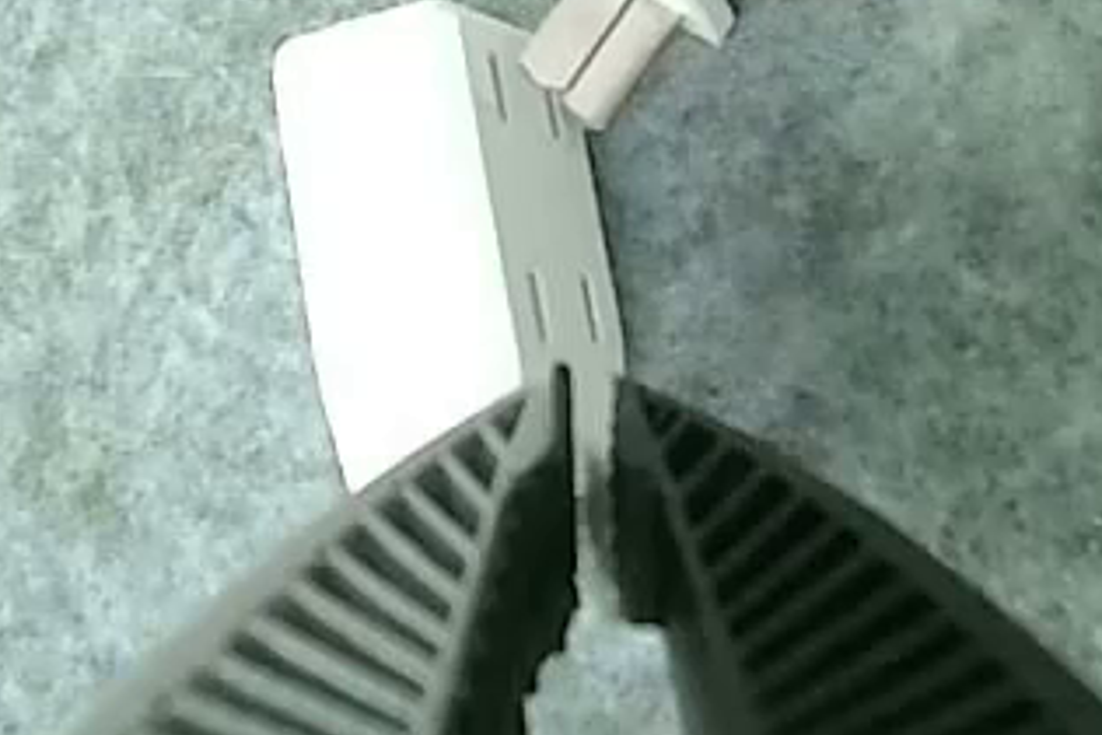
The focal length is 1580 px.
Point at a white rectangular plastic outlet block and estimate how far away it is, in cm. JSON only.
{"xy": [435, 173], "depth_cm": 14.3}
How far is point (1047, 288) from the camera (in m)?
0.154
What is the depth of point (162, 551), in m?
0.185
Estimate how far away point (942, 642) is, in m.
0.096
